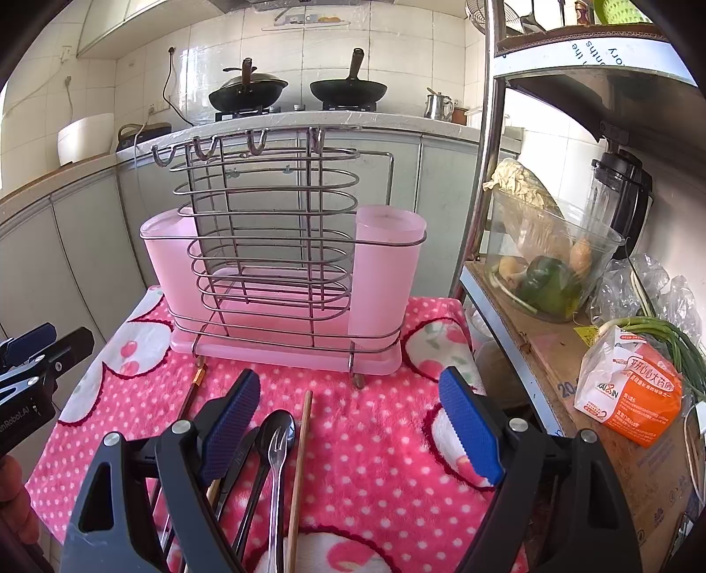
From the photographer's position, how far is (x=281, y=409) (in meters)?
0.238

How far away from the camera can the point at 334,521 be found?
0.159m

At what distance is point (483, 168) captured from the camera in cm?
38.2

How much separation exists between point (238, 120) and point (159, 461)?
0.921 meters

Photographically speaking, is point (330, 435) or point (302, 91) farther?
point (302, 91)

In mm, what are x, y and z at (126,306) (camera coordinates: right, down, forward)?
(-964, 28, 871)

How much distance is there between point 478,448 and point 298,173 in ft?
2.878

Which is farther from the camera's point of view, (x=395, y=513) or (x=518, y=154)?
(x=518, y=154)

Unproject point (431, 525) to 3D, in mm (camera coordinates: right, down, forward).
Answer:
(63, 177, 153)

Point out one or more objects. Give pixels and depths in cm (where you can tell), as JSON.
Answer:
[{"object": "rack", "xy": [274, 282]}, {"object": "dotted pink cloth", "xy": [375, 441], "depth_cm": 22.3}, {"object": "utensils", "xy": [276, 445], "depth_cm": 20.1}]

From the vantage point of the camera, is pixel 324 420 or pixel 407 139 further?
pixel 407 139

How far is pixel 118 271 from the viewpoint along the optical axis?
2.624 feet

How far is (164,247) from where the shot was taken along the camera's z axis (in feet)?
0.689

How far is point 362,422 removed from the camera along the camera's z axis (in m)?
0.240

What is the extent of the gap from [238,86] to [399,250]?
3.319 ft

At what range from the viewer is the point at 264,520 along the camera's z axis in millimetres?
153

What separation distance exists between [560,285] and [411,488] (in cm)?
32.2

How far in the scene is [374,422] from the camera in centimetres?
24.1
